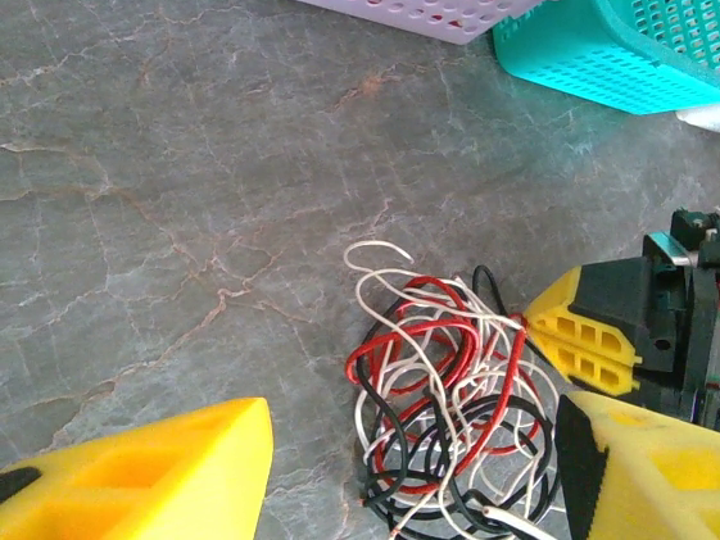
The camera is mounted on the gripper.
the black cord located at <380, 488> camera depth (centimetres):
24.2
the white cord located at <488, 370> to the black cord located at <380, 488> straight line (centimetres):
8.8
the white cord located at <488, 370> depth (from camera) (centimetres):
28.9
